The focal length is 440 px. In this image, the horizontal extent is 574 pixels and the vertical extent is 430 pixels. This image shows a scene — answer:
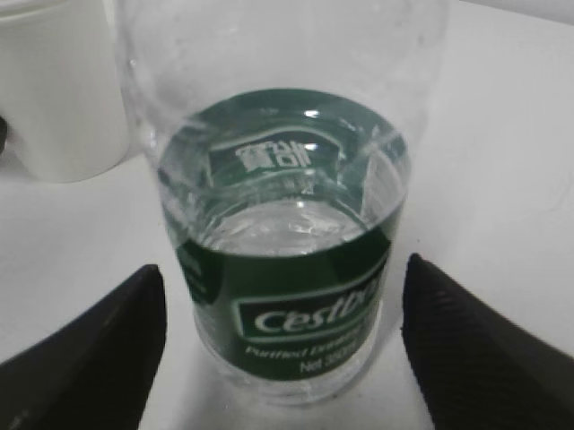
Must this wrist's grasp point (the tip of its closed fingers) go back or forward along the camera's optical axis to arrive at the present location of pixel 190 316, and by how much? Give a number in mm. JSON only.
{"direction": "forward", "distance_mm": 41}

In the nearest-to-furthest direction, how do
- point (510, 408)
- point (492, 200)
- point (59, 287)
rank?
point (510, 408) → point (59, 287) → point (492, 200)

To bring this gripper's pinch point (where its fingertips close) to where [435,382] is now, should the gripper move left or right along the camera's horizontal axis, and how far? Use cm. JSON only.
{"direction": "right", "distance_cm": 3.4}

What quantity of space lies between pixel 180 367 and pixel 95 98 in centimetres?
12.3

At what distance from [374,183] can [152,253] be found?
0.106 metres

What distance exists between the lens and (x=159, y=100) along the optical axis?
274 mm

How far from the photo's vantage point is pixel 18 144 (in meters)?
0.201

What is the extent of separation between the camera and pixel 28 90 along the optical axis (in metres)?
0.177

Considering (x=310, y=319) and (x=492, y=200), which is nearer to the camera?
(x=310, y=319)

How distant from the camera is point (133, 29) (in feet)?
1.161

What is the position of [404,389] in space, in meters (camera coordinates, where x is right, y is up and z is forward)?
(0.036, -0.060, 0.140)

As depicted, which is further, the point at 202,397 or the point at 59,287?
the point at 59,287

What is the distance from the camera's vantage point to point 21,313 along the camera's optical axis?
0.543ft

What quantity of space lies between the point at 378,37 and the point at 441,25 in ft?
0.171

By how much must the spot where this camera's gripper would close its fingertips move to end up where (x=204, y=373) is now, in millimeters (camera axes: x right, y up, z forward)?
(-27, -32, 25)

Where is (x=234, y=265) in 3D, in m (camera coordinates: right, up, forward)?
(-0.010, -0.013, 0.084)

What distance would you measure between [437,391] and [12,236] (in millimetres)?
184

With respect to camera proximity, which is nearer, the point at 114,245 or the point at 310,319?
the point at 310,319

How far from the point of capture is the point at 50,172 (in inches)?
8.38

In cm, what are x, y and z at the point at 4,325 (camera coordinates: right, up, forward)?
(-10.4, -4.6, 16.2)

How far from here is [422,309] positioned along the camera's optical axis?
0.106 meters

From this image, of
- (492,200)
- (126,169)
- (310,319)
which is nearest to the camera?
(310,319)

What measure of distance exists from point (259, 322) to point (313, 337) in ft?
0.047

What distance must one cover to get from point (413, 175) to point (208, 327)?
0.138 metres

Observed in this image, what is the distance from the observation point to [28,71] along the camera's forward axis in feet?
0.560

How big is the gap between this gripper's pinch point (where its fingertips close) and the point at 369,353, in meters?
0.038

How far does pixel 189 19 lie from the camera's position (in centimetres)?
36.3
